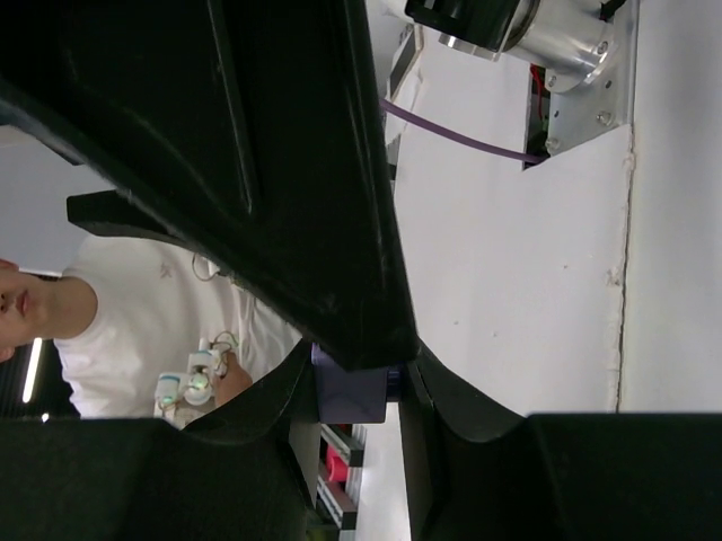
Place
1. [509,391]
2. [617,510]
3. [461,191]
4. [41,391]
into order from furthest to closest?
1. [41,391]
2. [461,191]
3. [509,391]
4. [617,510]

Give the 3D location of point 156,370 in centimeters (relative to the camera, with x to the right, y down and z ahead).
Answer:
(-45.4, 20.1, 94.0)

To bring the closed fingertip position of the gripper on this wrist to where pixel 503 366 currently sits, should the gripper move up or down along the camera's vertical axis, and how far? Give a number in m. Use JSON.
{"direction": "down", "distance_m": 0.069}

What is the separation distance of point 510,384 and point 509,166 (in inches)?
9.18

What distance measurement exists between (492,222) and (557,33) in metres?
0.198

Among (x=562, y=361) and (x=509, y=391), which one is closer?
(x=562, y=361)

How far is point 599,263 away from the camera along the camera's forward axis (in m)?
0.348

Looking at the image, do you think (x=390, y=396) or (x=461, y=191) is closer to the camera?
(x=390, y=396)

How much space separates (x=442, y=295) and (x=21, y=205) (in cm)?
183.7

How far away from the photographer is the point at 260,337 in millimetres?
1019

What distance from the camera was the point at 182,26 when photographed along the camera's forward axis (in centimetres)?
7.5

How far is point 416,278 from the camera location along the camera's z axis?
26.48 inches

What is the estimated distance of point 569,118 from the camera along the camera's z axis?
0.399 m

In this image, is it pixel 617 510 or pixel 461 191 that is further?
pixel 461 191

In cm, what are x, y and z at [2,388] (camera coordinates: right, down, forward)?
(-204.8, 62.8, 245.4)

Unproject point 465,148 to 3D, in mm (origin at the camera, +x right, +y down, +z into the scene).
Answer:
(127, -170, 588)

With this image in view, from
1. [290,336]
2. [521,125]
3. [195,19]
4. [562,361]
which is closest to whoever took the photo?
[195,19]

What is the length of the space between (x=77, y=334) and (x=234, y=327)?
306 mm

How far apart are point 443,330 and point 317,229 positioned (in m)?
0.513

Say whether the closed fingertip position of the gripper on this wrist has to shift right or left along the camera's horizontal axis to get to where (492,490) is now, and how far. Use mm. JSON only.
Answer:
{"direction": "right", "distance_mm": 16}

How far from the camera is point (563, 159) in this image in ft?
1.323

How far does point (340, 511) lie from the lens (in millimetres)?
782

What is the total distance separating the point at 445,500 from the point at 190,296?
1.019 m

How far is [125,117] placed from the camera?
0.073 meters

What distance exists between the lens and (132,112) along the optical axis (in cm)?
7.3

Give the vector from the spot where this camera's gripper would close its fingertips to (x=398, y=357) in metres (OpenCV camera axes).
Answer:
(0.008, -0.008, -0.074)

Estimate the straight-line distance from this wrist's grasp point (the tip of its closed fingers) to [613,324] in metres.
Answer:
0.257
